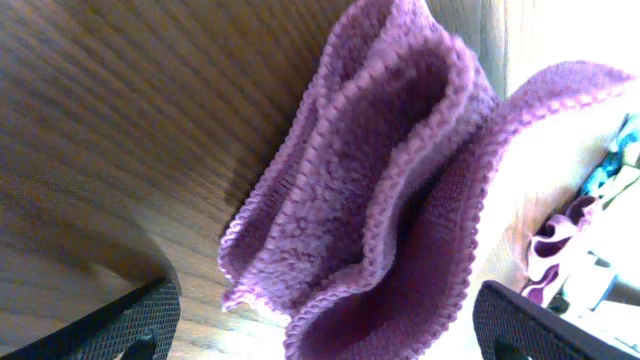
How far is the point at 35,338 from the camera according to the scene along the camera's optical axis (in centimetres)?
7.9

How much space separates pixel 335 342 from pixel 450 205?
4.9cm

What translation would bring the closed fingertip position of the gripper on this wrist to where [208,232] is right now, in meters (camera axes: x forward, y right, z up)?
(0.003, -0.034, 0.018)

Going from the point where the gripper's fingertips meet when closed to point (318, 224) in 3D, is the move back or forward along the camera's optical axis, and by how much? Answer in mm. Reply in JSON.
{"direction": "back", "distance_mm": 25}

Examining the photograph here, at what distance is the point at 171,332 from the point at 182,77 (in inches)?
2.84

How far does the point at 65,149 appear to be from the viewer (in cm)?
6.6

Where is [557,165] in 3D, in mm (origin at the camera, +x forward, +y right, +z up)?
(356, 260, 17)

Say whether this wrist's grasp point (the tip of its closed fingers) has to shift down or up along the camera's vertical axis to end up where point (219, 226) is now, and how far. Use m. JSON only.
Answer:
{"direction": "up", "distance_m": 0.020}

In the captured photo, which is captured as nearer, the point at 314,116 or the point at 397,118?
the point at 397,118

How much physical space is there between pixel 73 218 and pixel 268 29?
6.4 centimetres

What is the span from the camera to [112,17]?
0.201 feet

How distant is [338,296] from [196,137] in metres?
0.052

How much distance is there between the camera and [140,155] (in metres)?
0.076

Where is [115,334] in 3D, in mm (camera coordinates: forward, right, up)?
(70, -45, -33)

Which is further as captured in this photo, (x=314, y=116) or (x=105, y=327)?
(x=314, y=116)

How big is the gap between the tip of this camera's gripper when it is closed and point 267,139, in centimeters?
4.8

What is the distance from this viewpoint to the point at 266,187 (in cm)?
9.7

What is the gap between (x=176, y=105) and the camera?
0.249ft

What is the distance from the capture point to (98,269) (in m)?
0.081

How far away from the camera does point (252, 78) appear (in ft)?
0.279

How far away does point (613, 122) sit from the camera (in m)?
0.463

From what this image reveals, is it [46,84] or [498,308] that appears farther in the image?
[498,308]

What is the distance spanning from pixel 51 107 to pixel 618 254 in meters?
1.572

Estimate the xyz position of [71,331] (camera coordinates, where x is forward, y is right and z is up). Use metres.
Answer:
(0.063, -0.049, -0.030)

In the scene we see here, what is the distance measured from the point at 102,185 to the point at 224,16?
48 millimetres
